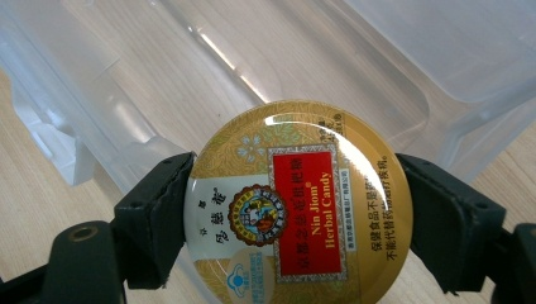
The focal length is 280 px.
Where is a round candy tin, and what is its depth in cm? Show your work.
Location: (298, 213)
Edges: (186, 201), (410, 201)
Size in the image = 410 - 186 = 224 px
Real size ≈ 6.0 cm
Depth = focal length * real size / size in the image = 280 * 6.0 / 224 = 7.5 cm
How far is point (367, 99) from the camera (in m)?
0.214
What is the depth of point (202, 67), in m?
0.225
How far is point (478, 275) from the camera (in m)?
0.063
